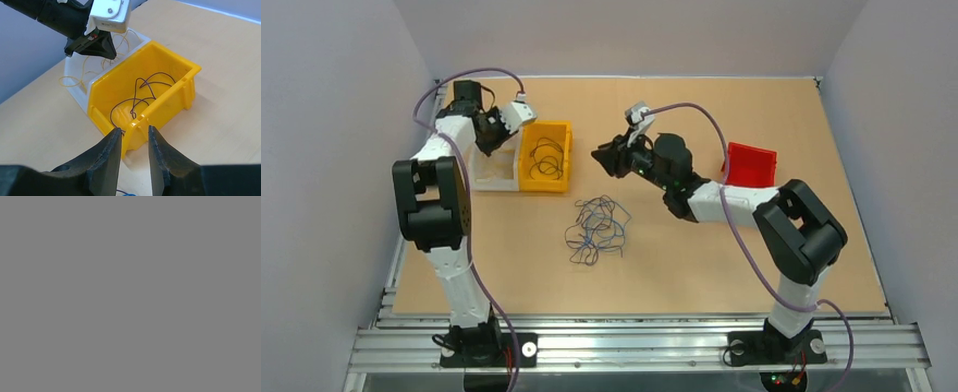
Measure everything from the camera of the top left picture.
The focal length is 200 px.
Q: Where along the depth axis is the yellow bin at pixel (180,65), counting from the camera in cm? Round it. Return JSON.
A: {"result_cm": 32}
Q: How far apart, point to point, are point (161,76) and the yellow bin at pixel (180,65) in cm? Round it. Return JSON.
A: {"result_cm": 8}
Q: Need the closer of point (214,5) and point (149,1) to the camera. Return JSON.
A: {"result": "point (214,5)"}
Q: What's the 3D distance point (214,5) to point (252,17) in cm? Round it. Return JSON.
A: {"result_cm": 10}
Q: Point (3,78) — depth in cm? Round it. Return JSON.
A: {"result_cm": 54}
Q: How far does the camera sit from point (171,77) in cm? Round it. Return JSON.
A: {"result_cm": 37}
Q: depth of point (59,148)
Report lengths in cm. Round it. Return JSON.
A: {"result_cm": 38}
